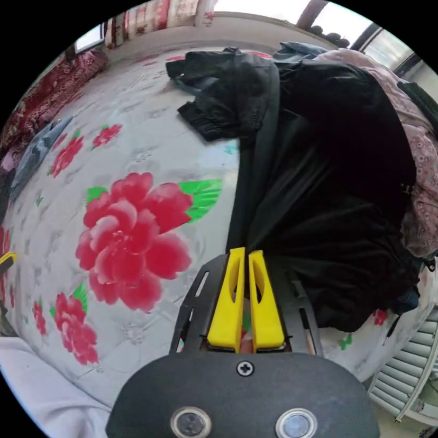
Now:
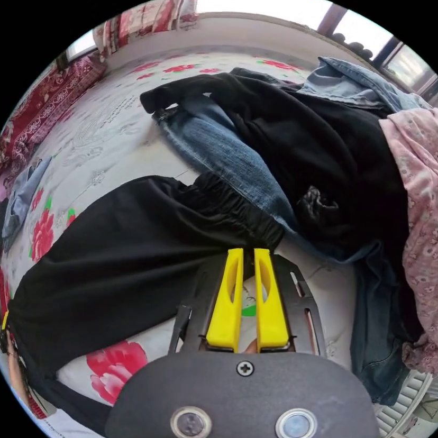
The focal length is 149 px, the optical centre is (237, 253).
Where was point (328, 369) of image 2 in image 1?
on the gripper
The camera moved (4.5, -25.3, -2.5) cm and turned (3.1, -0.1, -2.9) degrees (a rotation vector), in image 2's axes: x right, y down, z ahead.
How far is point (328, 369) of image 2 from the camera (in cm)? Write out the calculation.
Match in image 1: it moves with the camera, so can't triangulate
Estimated depth ≈ 4.0 cm
